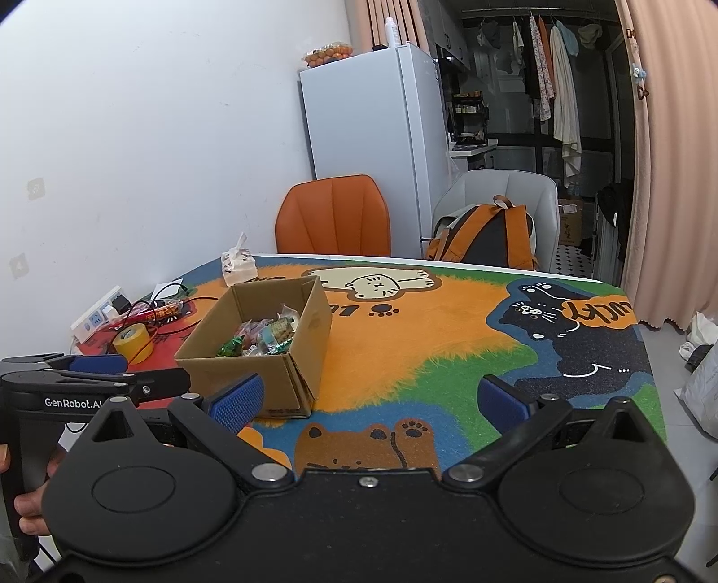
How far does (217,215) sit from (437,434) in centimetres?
106.5

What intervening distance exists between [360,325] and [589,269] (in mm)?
2388

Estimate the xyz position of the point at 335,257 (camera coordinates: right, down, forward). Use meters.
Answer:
(-0.087, -0.102, 0.887)

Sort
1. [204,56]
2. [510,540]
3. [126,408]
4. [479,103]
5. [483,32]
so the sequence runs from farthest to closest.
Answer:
[479,103] → [483,32] → [204,56] → [126,408] → [510,540]

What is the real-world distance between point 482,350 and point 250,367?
310mm

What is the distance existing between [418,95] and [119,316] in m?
1.25

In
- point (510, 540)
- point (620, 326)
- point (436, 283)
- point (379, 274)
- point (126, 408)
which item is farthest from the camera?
point (379, 274)

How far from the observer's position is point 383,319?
566mm

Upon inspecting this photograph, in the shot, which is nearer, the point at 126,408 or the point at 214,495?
the point at 214,495

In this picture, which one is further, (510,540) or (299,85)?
(299,85)

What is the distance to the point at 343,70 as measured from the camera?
1184 millimetres

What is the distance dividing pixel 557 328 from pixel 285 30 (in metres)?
1.60

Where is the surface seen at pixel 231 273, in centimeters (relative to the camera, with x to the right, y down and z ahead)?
(-34.2, -5.4, 78.9)

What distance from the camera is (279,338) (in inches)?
16.19

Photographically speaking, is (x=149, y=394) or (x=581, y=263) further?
(x=581, y=263)

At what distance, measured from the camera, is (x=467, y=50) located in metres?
2.48

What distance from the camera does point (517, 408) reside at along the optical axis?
94 mm

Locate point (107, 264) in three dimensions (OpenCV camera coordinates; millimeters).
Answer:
(-750, -88, 745)

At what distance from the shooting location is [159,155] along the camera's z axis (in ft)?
2.75

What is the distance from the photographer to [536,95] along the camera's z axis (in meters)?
2.00

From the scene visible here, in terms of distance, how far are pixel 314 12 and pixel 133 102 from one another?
1.14 metres

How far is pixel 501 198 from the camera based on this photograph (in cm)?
94.0

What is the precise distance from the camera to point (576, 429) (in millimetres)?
75
